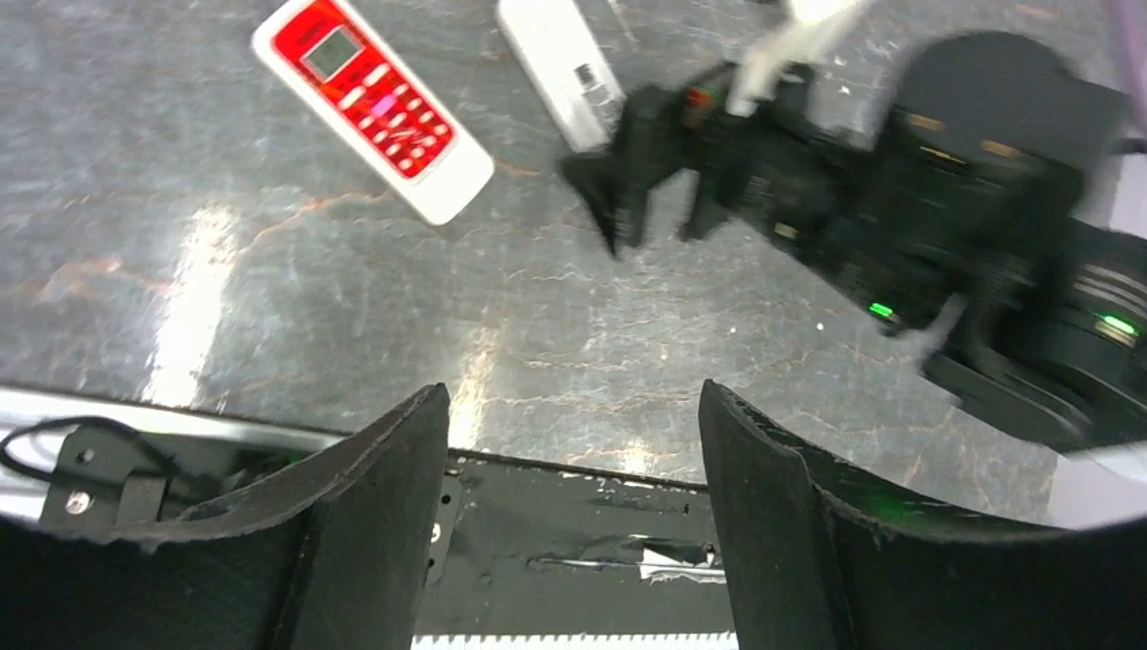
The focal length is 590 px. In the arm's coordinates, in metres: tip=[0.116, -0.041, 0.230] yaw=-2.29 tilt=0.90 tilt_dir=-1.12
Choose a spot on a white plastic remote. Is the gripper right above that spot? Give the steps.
White plastic remote: at (567, 57)
Where the gripper would land: (411, 334)
Offset right in the picture ≈ 0.092 m
Offset up in the picture ≈ 0.170 m
Picture right, in the arm's axes = (cos(yaw), sin(yaw)) = (cos(-2.29), sin(-2.29)) = (-0.659, -0.752)
Picture up, in the arm's axes = (-sin(yaw), cos(yaw)) = (0.752, -0.659)
Move = offset right * picture right + offset up * picture up = 0.092 * (-0.659, -0.752) + 0.170 * (0.752, -0.659) = (0.067, -0.181) m
Target = tip + move = (0.116, -0.041) + (0.067, -0.181) = (0.183, -0.222) m
Length of the move = sqrt(0.067^2 + (-0.181)^2) = 0.193 m
Lined up (within 0.02 m)? 0.193 >= 0.02, so no
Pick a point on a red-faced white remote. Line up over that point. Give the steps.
Red-faced white remote: at (317, 44)
Where the gripper would land: (411, 334)
Offset right in the picture ≈ -0.049 m
Offset up in the picture ≈ 0.155 m
Picture right, in the arm's axes = (cos(yaw), sin(yaw)) = (cos(-2.29), sin(-2.29)) = (-0.659, -0.752)
Picture up, in the arm's axes = (-sin(yaw), cos(yaw)) = (0.752, -0.659)
Move = offset right * picture right + offset up * picture up = -0.049 * (-0.659, -0.752) + 0.155 * (0.752, -0.659) = (0.149, -0.065) m
Target = tip + move = (0.116, -0.041) + (0.149, -0.065) = (0.265, -0.106) m
Length of the move = sqrt(0.149^2 + (-0.065)^2) = 0.163 m
Already lined up (within 0.02 m)? 0.163 >= 0.02, so no
